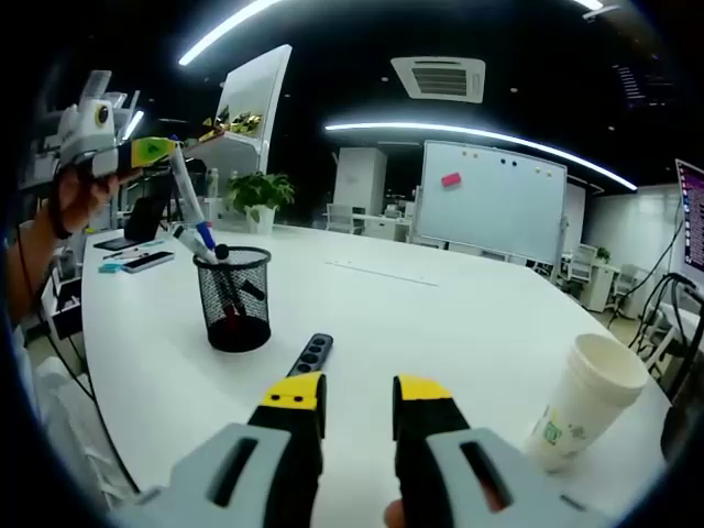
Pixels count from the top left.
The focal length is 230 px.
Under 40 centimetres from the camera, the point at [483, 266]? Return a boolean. False
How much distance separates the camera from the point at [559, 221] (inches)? About 37 inches.
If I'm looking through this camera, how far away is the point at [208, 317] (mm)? About 198 millimetres.
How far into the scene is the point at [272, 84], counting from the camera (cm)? About 110 centimetres.
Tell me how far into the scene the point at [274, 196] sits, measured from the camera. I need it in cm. About 101 centimetres.
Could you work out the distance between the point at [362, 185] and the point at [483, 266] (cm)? About 537 centimetres.
